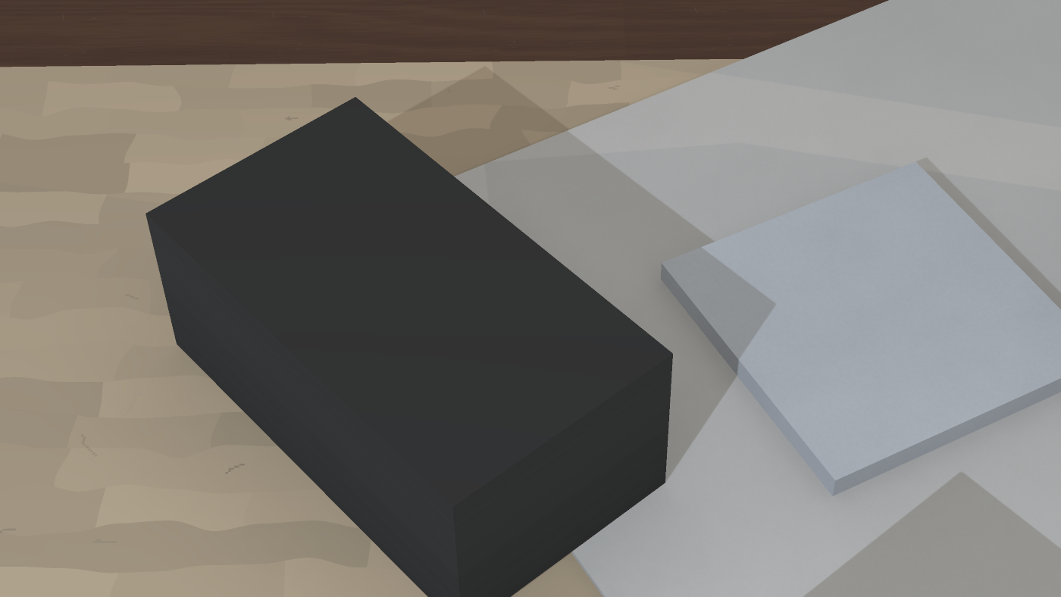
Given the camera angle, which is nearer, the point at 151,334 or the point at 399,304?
the point at 399,304

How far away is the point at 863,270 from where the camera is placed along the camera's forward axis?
457 millimetres

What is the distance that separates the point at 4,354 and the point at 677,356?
0.537 ft

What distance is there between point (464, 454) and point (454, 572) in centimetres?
2.7

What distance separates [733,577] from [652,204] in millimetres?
116

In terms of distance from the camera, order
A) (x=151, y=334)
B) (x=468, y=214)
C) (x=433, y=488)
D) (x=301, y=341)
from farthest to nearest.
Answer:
(x=151, y=334), (x=468, y=214), (x=301, y=341), (x=433, y=488)

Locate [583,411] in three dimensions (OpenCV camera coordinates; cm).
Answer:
(1.1, 2.3, 37.8)

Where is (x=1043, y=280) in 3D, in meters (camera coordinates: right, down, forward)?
(0.128, -0.004, 0.461)

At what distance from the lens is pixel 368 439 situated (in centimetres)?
38.0

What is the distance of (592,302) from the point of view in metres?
0.398

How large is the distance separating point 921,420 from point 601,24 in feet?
3.982

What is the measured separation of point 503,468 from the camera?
0.368m

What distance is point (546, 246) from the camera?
18.59 inches

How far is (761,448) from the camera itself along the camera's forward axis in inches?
16.81

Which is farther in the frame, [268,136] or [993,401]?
[268,136]

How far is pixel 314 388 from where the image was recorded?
390 millimetres

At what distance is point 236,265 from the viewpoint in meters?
0.407
